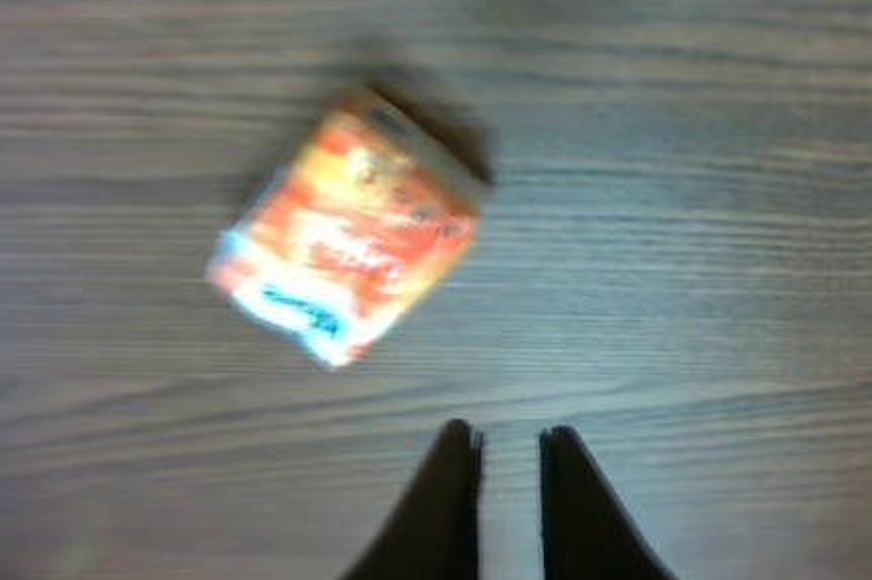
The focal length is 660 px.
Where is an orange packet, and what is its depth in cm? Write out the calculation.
Position in the image: (353, 234)
Endpoints: (273, 325), (434, 139)
Apparent span = √((434 − 273)² + (325 − 139)²) = 246 px
True span ≈ 7.3 cm
Distance from the camera = focal length × true span / apparent span = 660 × 7.3 / 246 = 19.6 cm
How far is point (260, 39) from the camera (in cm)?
18.4
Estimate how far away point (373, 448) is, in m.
0.276
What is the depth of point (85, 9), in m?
0.182
